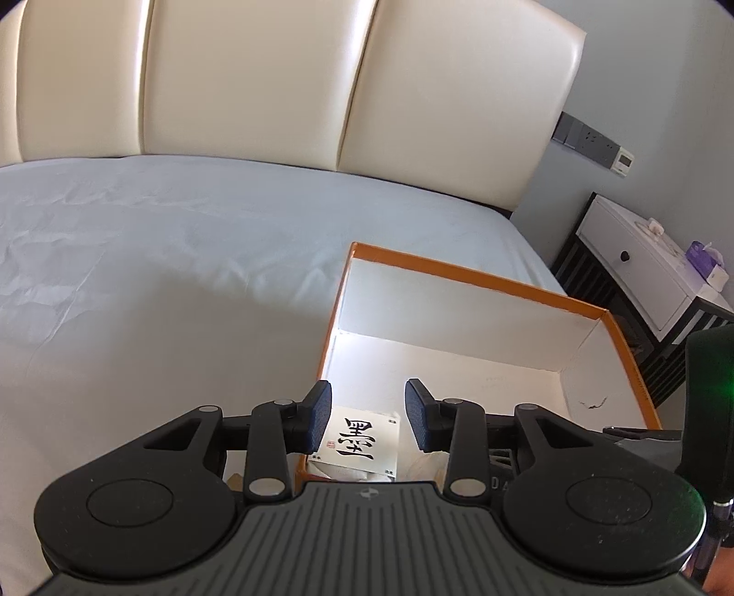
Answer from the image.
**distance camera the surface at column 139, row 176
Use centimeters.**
about 55.8 centimeters

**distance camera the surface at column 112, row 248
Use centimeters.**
about 39.5 centimeters

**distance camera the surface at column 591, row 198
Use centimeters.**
about 86.2 centimeters

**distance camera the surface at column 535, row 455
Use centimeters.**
about 6.7 centimeters

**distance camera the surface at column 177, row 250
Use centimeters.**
about 42.4 centimeters

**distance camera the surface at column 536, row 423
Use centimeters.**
about 8.4 centimeters

